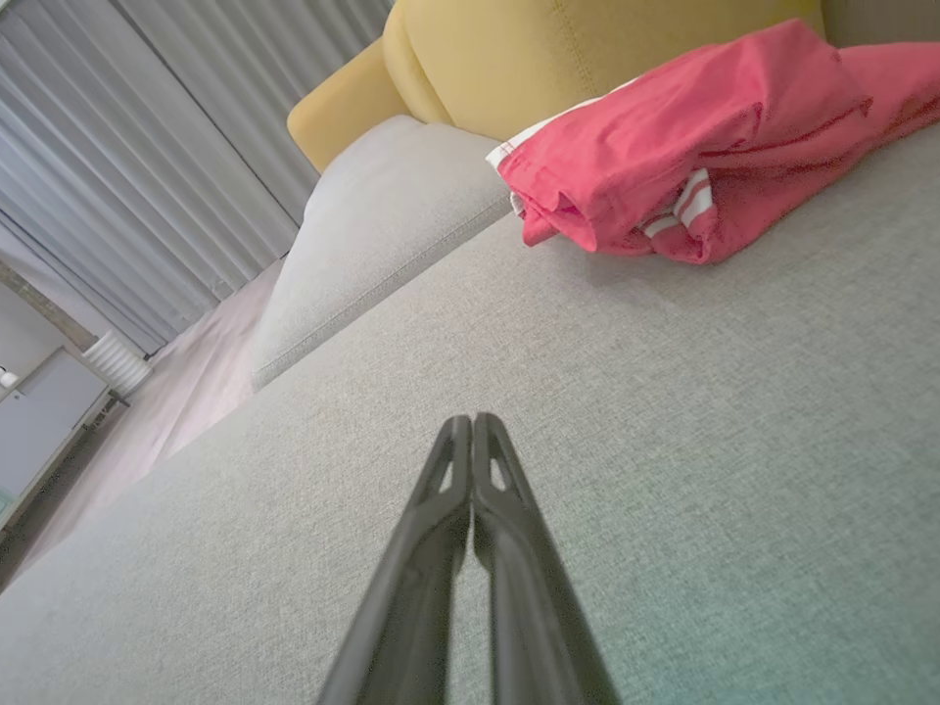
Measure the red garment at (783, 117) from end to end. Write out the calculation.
True span ≈ 22.7 cm
Edges: (527, 243), (935, 43)
Apparent span = √((935 − 527)² + (243 − 43)²) = 454 px
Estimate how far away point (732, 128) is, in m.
0.196
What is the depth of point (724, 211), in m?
0.220
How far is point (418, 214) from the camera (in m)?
0.689
